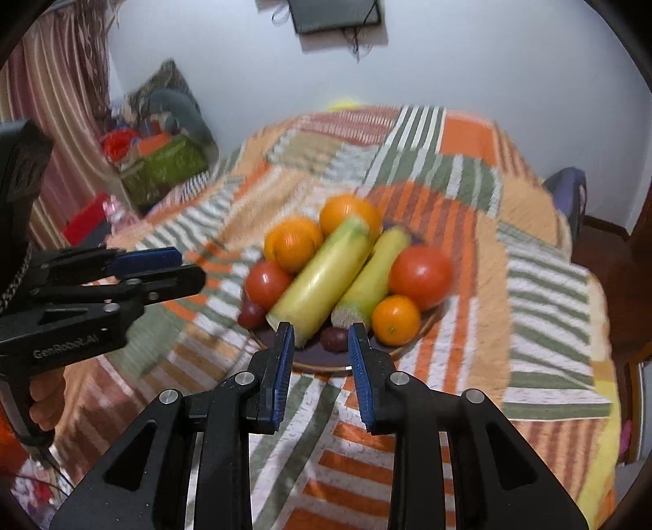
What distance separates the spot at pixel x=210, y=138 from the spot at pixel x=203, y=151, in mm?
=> Looks like 127 millimetres.
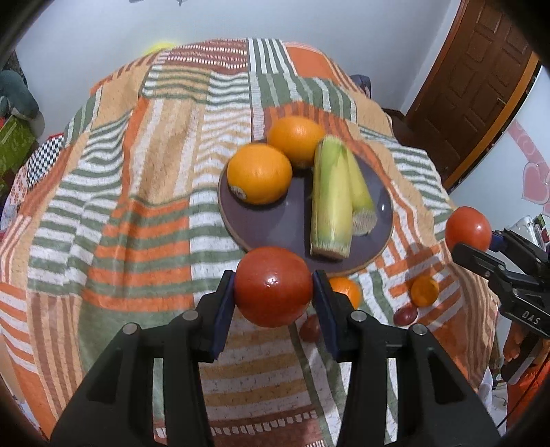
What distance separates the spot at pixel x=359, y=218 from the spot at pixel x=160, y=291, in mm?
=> Looks like 194 millimetres.
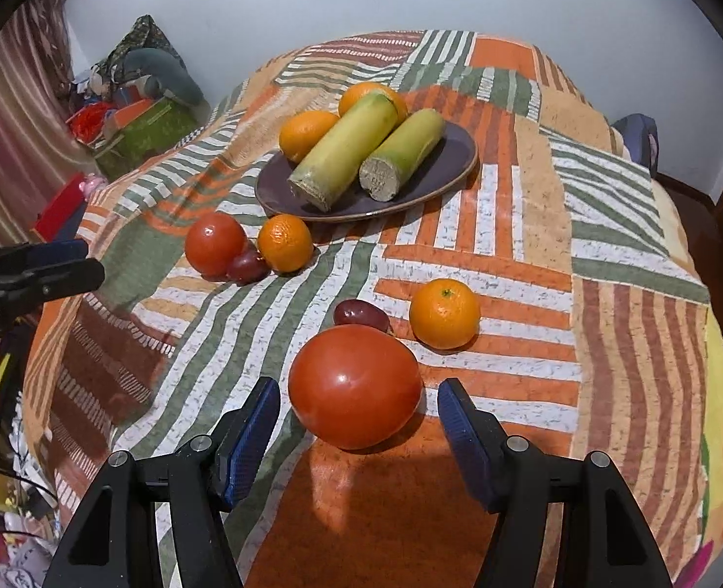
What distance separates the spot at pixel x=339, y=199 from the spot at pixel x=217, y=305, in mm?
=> Looks like 116 millimetres.
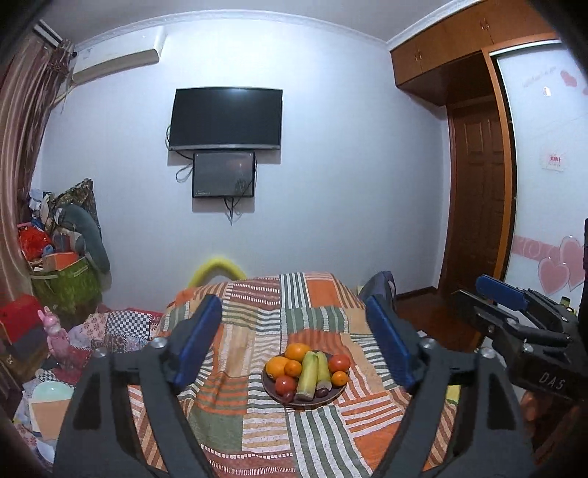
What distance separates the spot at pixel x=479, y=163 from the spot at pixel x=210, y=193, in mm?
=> Looks like 2243 millimetres.
